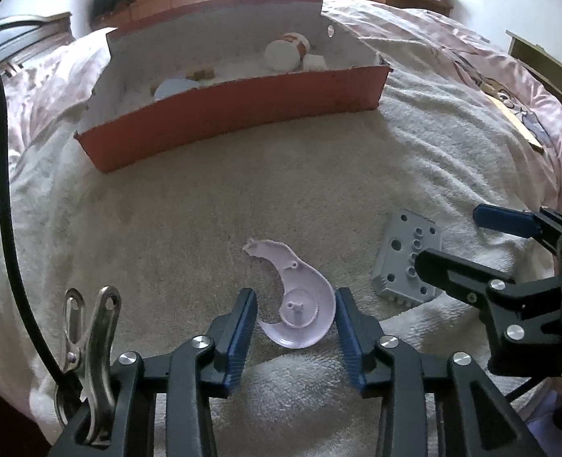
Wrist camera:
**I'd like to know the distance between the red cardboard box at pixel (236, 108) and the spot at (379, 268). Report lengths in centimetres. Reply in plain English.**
The distance separating the red cardboard box at pixel (236, 108) and the spot at (379, 268) is roughly 15.4 cm.

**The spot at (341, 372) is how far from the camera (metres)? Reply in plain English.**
Relative to the camera, the spot at (341, 372) sits at a depth of 0.098 m.

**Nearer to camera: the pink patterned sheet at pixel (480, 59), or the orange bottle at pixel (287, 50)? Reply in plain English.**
Looking at the pink patterned sheet at pixel (480, 59) and the orange bottle at pixel (287, 50), what sits nearer the lens is the orange bottle.

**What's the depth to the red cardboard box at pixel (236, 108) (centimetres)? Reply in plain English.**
The estimated depth of the red cardboard box at pixel (236, 108) from the camera is 17.7 cm.

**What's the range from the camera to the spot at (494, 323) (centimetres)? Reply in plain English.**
From the lens, the spot at (494, 323) is about 6.0 cm away.

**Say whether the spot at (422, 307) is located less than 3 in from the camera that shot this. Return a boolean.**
false

